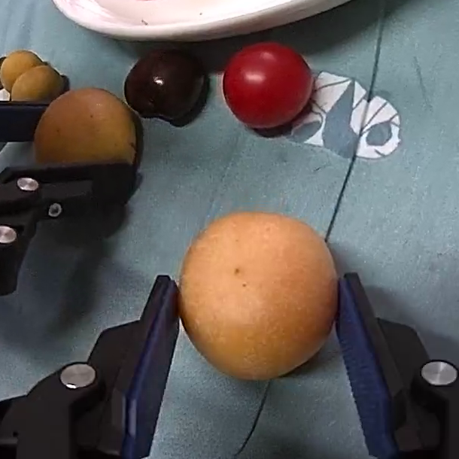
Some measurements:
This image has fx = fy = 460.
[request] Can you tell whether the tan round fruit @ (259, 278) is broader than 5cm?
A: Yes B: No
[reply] B
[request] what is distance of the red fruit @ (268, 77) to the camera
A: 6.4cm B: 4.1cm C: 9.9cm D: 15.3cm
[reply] D
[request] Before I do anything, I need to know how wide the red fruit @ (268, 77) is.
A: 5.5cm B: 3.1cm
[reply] B
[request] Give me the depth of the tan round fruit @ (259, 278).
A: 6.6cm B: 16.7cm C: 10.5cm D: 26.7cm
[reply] C
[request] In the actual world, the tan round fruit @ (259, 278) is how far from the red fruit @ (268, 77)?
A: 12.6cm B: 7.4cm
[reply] B
